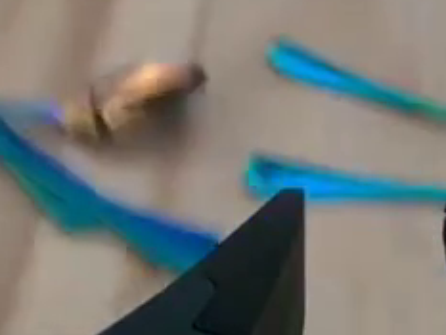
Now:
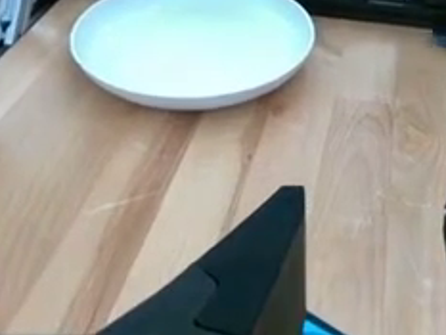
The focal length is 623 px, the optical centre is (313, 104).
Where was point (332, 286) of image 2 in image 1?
[327, 36]
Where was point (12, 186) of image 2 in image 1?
out of view
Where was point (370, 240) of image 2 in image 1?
out of view
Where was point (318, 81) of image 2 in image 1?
out of view
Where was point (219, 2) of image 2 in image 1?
out of view
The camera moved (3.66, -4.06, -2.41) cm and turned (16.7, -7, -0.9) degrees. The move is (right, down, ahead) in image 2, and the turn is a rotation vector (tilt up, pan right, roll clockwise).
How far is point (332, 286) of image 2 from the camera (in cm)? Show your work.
In image 1: (327, 36)
Lens distortion: small
Without the rotation = (327, 36) rotated by (-16.7, 7, 0.9) degrees = (405, 220)
Parallax in x = 405 - 332 = 73 px
Pixels from centre = 405 - 313 = 92 px
Depth = (focal length * move right - pixels from centre * move ahead) / parallax = (623 * 3.66 - 92 * (-2.41)) / 73 = (2280.18 - (-221.72)) / 73 = 2501.9 / 73 = 34.3 cm
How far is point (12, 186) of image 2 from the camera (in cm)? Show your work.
In image 1: out of view, so can't triangulate
Depth by eye ≈ 38.8 cm
